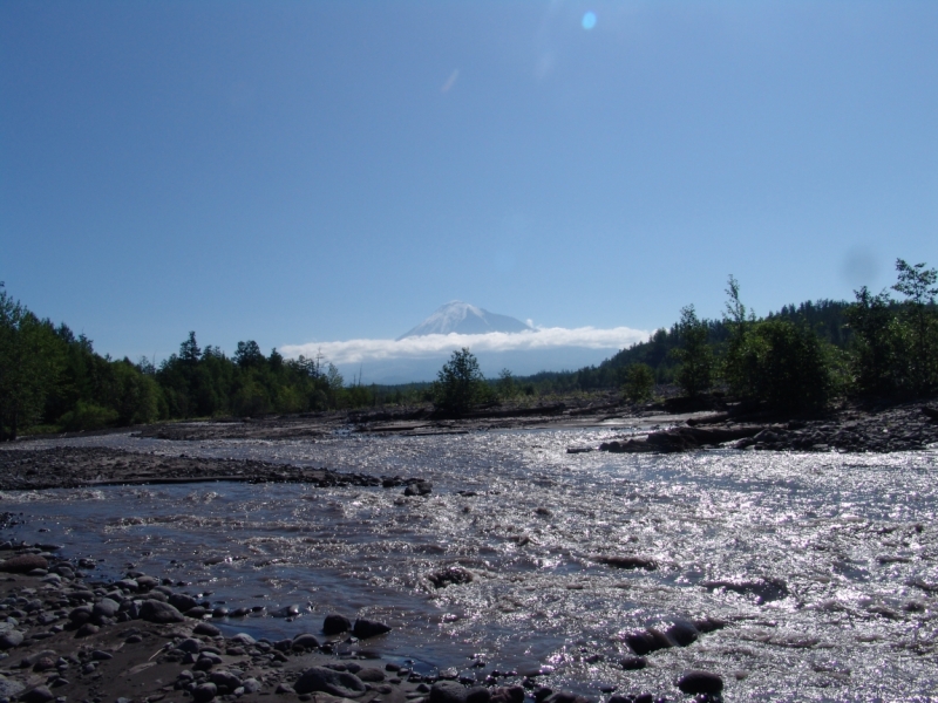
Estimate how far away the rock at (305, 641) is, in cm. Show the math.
Edge pixels: (291, 644), (320, 643)
Real span: about 37.3 cm
Span in pixels = sqrt((320 - 291)^2 + (644 - 643)^2) = 29 px
Focal length: about 600 px
Depth = focal length * real span / span in pixels = 600 * 37.3 / 29 = 771.7 cm
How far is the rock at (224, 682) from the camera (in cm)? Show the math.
Edge pixels: (208, 681), (239, 679)
Real span: about 33.4 cm
Span in pixels = sqrt((239 - 208)^2 + (681 - 679)^2) = 31 px
Depth = focal length * real span / span in pixels = 600 * 33.4 / 31 = 646.5 cm
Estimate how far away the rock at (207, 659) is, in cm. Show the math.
Edge pixels: (195, 661), (221, 661)
Real span: about 31.2 cm
Span in pixels = 221 - 195 = 26 px
Depth = focal length * real span / span in pixels = 600 * 31.2 / 26 = 720.0 cm
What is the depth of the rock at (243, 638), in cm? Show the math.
Edge pixels: (230, 638), (255, 643)
Real span: about 33.0 cm
Span in pixels = sqrt((255 - 230)^2 + (643 - 638)^2) = 25 px
Depth = focal length * real span / span in pixels = 600 * 33.0 / 25 = 792.0 cm
